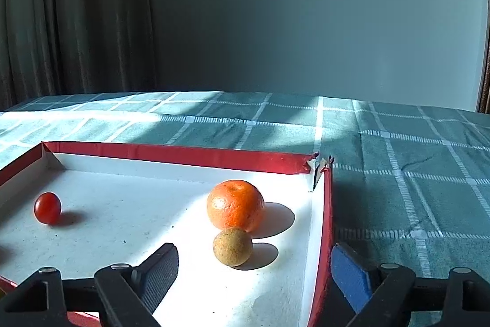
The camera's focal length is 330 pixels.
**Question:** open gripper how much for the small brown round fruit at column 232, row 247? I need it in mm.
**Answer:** 26

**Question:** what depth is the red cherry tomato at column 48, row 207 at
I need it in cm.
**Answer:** 24.6

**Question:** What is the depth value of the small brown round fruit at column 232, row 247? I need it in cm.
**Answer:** 21.2

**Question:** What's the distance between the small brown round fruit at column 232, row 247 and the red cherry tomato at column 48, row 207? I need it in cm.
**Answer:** 16.9

